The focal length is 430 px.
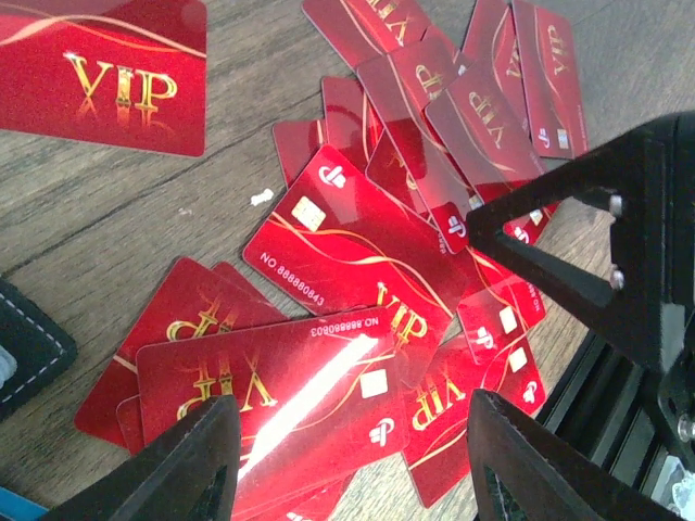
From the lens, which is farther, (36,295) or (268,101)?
(268,101)

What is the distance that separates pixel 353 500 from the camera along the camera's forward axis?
0.491ft

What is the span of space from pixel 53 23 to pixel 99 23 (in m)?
0.011

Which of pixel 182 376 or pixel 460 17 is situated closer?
pixel 182 376

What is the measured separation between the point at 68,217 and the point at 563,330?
21.9 centimetres

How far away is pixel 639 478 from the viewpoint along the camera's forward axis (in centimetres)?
23.8

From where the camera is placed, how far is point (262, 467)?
13.1cm

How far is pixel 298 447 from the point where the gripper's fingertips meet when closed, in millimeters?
53

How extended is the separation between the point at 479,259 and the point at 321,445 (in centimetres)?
10.4

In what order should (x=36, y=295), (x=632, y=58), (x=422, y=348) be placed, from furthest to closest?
(x=632, y=58) → (x=422, y=348) → (x=36, y=295)

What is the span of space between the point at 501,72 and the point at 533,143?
0.131ft

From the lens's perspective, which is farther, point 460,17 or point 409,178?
point 460,17

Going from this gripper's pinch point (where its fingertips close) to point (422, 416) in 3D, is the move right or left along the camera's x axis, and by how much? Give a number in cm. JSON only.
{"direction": "right", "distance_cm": 2.7}

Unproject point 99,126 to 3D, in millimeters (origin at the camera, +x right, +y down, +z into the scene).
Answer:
(-72, -39, 121)

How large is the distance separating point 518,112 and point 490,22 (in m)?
0.047

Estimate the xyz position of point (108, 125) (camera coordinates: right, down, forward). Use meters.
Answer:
(-0.070, -0.040, 0.122)

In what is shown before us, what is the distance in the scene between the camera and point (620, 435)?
233mm

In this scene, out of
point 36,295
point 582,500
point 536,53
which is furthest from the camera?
point 536,53

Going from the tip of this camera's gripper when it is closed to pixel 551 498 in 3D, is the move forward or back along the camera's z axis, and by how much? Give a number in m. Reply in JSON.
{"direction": "back", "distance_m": 0.036}

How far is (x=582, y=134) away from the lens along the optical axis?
0.246 m

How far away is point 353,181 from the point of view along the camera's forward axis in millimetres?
160

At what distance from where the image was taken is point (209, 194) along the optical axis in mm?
134

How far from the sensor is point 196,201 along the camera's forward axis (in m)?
0.132

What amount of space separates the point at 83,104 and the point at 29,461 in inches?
3.76

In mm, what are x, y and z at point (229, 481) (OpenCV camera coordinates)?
(-26, 45, 88)

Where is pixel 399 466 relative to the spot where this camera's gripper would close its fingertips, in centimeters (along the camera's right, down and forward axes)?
(1.7, 4.2, 6.6)

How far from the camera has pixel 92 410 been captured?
11.1 cm
